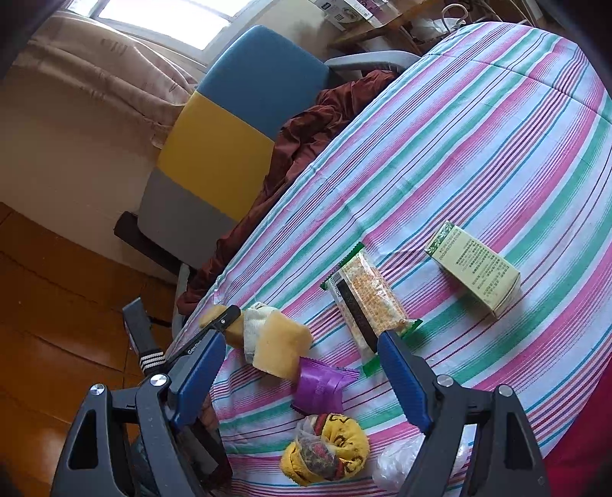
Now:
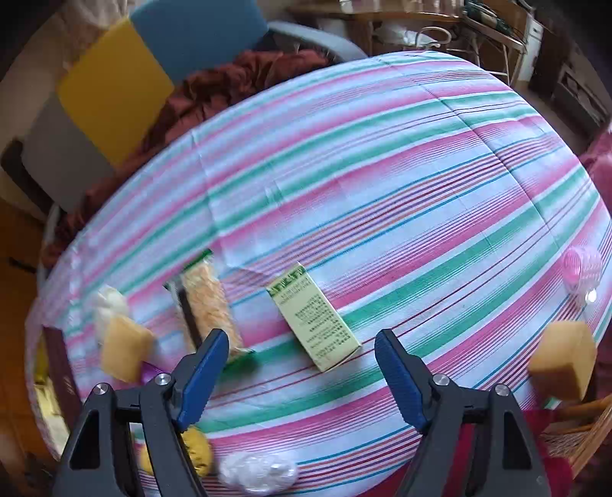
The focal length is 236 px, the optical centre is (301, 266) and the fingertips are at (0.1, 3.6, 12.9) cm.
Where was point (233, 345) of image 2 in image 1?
[401, 318]
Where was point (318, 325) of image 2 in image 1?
[478, 265]
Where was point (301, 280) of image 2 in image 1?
[453, 232]
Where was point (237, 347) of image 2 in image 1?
[405, 319]
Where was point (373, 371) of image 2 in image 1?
[536, 311]
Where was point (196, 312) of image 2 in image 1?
[359, 298]
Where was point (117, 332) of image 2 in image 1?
[273, 328]
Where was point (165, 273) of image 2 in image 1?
[319, 279]
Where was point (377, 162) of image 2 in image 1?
[475, 132]
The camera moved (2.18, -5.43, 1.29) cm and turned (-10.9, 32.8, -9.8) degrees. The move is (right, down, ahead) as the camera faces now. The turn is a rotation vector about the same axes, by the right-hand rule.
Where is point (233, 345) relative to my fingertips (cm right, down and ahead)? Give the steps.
Match in image 1: (401, 318)
Lens distortion: small
With the camera's turn undone = (401, 318) rotated by (10.9, -32.8, 9.8) degrees = (254, 273)
Disparity in y = 273 - 345 = -72 px
Pixels from centre = 273 - 266 = 7 px
Depth = (focal length * move down - pixels from centre * move ahead) / disparity = (236 * (-5.43) - 7 * 1.29) / (-72) = (-1281.48 - 9.03) / (-72) = -1290.51 / (-72) = 17.9 cm
Right of the camera ≈ -5.5 cm
Down from the camera ≈ 6.4 cm
From the fingertips = (right, down, depth) - fingertips = (-5.5, 6.4, 17.9) - (0.1, 3.6, 12.9) = (-5.6, 2.8, 5.0) cm
Between the fingers? no
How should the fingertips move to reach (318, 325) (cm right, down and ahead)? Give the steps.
Match in image 1: (478, 265)
Lens distortion: large, but it has little effect on this depth
With the camera's turn undone = (478, 265) rotated by (10.9, -32.8, 9.8) degrees = (320, 238)
Disparity in y = 238 - 325 = -87 px
Pixels from centre = 238 - 266 = -28 px
Depth = (focal length * move down - pixels from centre * move ahead) / disparity = (236 * (-5.43) - (-28) * 1.29) / (-87) = (-1281.48 - (-36.12)) / (-87) = -1245.36 / (-87) = 14.3 cm
Right of the camera = (x - centre x) * depth / focal length = (318 - 301) * 14.3 / 236 = 1.0 cm
Down from the camera = (y - centre y) * depth / focal length = (325 - 266) * 14.3 / 236 = 3.6 cm
From the fingertips = (right, down, depth) - fingertips = (1.0, 3.6, 14.3) - (0.1, 3.6, 12.9) = (0.9, 0.0, 1.4) cm
Between the fingers? maybe
